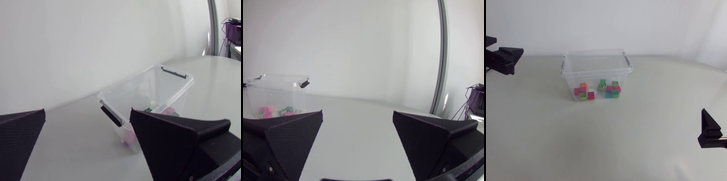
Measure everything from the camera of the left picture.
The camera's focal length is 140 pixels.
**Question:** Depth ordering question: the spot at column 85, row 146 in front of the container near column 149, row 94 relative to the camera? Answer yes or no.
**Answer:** yes

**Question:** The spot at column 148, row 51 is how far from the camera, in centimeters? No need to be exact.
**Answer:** 83

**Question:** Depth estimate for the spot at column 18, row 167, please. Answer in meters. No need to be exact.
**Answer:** 0.05

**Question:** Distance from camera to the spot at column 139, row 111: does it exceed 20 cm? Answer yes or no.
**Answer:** no

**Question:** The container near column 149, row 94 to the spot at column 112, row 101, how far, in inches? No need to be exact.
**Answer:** 8

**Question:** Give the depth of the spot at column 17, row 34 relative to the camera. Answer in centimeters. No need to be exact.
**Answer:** 45

